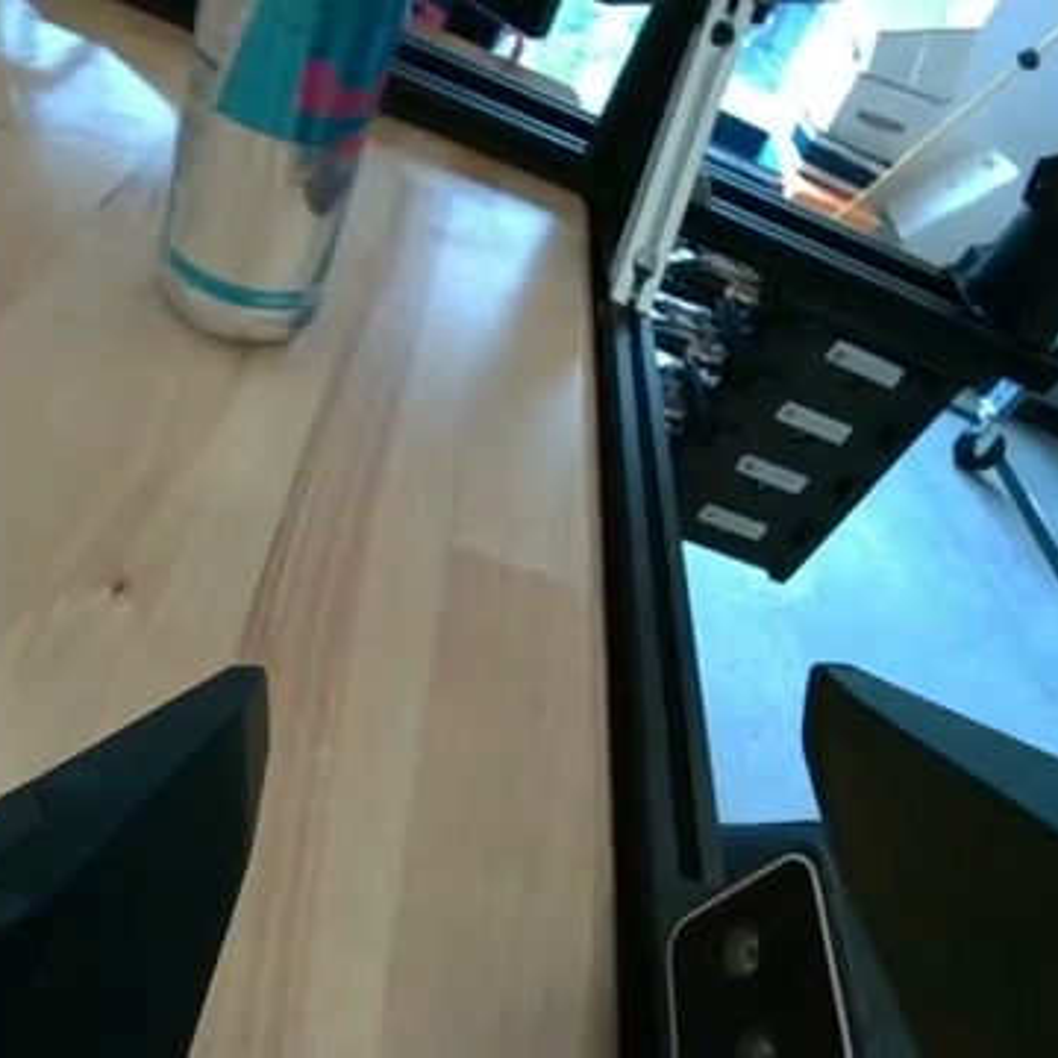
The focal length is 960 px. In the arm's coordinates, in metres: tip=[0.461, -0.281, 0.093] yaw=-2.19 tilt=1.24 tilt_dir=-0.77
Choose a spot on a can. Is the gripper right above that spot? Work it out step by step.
Can: pixel (295, 57)
Spot straight below the gripper: (288, 1021)
Gap right in the image: about -0.051 m
Gap up in the image: about 0.196 m
Image right, in the arm's axes = (cos(yaw), sin(yaw)) = (cos(-2.19), sin(-2.19)) = (-0.580, -0.814)
Image up, in the arm's axes = (-sin(yaw), cos(yaw)) = (0.814, -0.580)
Move = gap right * image right + gap up * image up = -0.051 * (-0.580, -0.814) + 0.196 * (0.814, -0.580) = (0.189, -0.072) m
New position = tip + move = (0.461, -0.281) + (0.189, -0.072) = (0.650, -0.353) m
Length of the move = sqrt(0.189^2 + (-0.072)^2) = 0.202 m
Lined up (within 0.02 m)? 0.202 >= 0.02, so no
